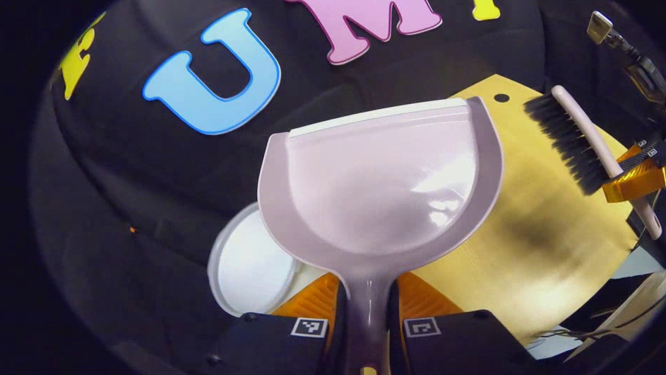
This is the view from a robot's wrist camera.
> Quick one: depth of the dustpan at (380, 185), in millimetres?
153mm from the camera.
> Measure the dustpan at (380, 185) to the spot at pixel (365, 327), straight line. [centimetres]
I get 10.4cm.
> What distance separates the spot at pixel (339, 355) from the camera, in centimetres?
Its depth is about 6.2cm.
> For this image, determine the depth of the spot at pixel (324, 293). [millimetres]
105mm.
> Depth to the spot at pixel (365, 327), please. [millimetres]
97mm or so.
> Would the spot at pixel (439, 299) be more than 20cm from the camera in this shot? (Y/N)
N
